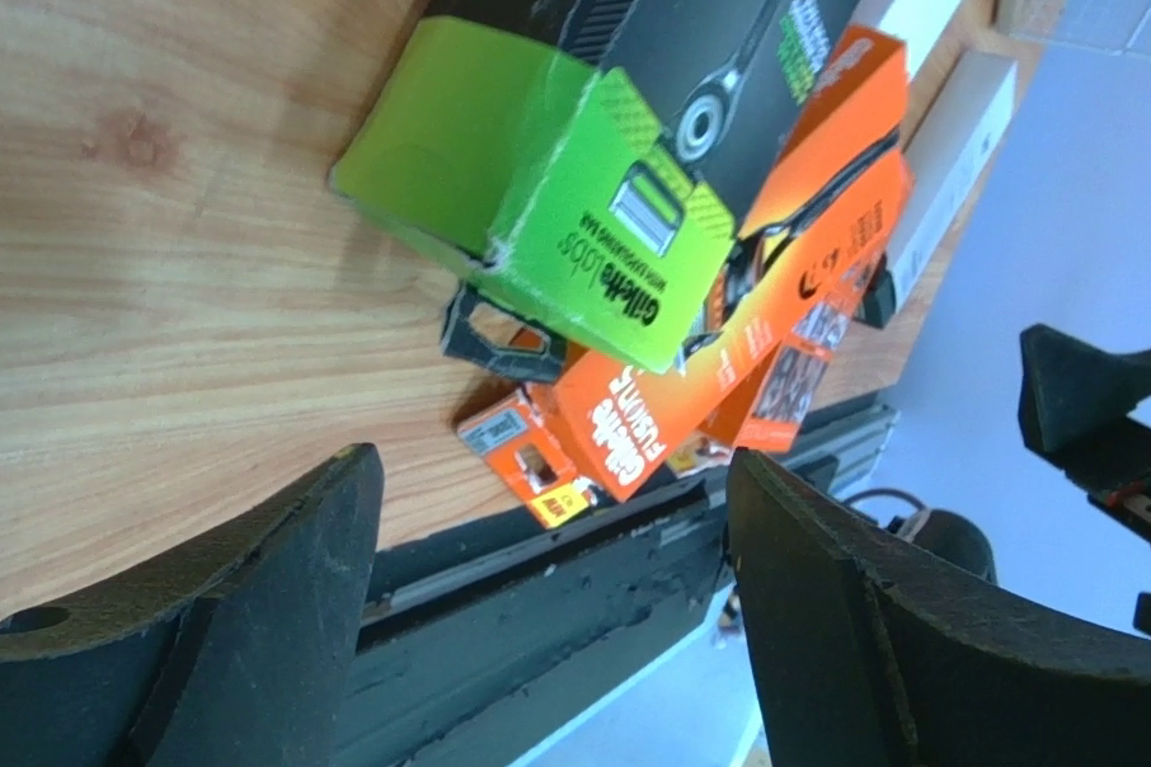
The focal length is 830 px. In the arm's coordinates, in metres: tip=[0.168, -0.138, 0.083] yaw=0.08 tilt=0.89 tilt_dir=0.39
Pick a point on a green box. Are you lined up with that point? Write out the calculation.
Green box: at (573, 174)
Spot straight below the gripper: (289, 299)
Gap right in the picture ≈ 0.040 m
Gap up in the picture ≈ 0.033 m
Picture right, in the arm's axes = (cos(yaw), sin(yaw)) = (cos(0.08), sin(0.08)) = (0.997, 0.080)
Picture up, in the arm's axes = (-sin(yaw), cos(yaw)) = (-0.080, 0.997)
Move = gap right × picture right + gap up × picture up = 0.040 × (0.997, 0.080) + 0.033 × (-0.080, 0.997) = (0.037, 0.036) m
Target = tip + move = (0.168, -0.138) + (0.037, 0.036) = (0.205, -0.102) m
Distance to move = √(0.037² + 0.036²) = 0.052 m
Lined up (within 0.02 m)? 0.052 ≥ 0.02, so no
